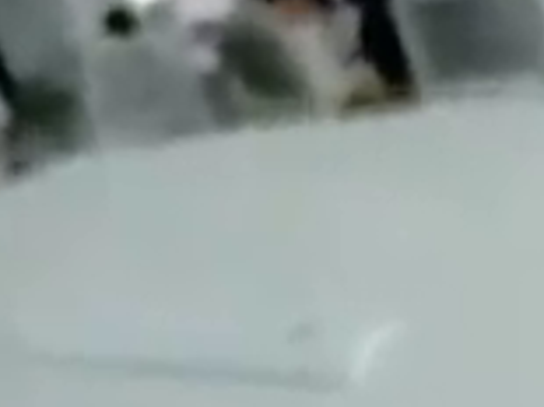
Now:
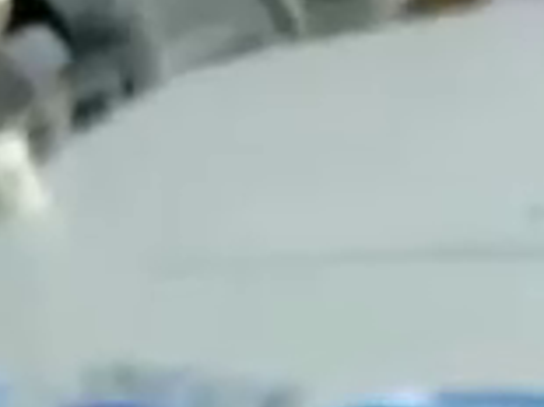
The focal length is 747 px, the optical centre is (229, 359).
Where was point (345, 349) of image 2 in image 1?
out of view
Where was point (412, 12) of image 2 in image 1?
[347, 110]
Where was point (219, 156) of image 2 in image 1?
[63, 241]
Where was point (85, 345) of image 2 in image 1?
out of view
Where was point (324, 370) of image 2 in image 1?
out of view
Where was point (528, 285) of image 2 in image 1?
out of view
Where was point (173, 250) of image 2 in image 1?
out of view
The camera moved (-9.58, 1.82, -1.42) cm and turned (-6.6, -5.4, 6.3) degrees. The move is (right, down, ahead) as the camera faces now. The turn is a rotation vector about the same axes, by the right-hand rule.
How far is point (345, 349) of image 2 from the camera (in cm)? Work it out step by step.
Same point in image 1: out of view, so can't triangulate
Depth by eye ≈ 34.3 cm
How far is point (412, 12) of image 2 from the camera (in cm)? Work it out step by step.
Same point in image 1: (347, 110)
Lens distortion: too large to triangulate
Depth by eye ≈ 207.5 cm
